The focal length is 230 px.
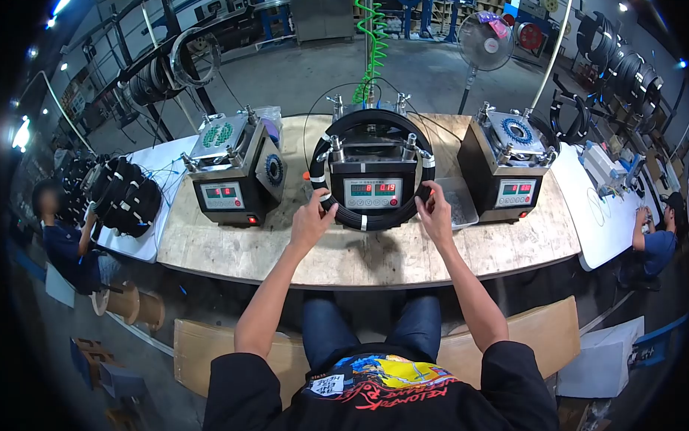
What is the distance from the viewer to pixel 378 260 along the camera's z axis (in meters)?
0.656

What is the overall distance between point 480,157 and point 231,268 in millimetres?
868

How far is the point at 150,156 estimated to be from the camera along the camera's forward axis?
1073 millimetres

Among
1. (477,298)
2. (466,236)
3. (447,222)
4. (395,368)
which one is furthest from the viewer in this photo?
(466,236)

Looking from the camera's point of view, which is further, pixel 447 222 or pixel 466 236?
pixel 466 236

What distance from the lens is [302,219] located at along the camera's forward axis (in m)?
0.525

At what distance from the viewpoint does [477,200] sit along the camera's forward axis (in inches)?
24.15

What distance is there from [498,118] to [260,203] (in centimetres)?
78.7

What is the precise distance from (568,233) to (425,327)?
27.68 inches

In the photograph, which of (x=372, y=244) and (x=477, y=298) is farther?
(x=372, y=244)

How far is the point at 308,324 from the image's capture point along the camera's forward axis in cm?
65.6

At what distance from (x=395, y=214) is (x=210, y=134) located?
1.949 ft

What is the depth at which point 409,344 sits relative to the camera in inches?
21.68

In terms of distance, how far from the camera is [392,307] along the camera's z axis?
1.285 metres

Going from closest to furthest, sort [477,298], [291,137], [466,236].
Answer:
1. [477,298]
2. [466,236]
3. [291,137]

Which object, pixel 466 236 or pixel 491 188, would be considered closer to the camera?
pixel 491 188

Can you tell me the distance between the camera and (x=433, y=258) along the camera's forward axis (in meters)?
0.643

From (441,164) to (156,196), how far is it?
130.7 cm

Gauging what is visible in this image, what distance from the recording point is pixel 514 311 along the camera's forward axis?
1230 millimetres

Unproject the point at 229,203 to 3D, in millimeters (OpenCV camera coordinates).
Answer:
(-353, -32, 639)

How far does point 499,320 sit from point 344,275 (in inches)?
16.91

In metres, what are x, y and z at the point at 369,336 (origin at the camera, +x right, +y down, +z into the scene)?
(0.145, 0.741, 1.257)

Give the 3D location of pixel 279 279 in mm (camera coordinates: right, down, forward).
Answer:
(-138, 137, 461)
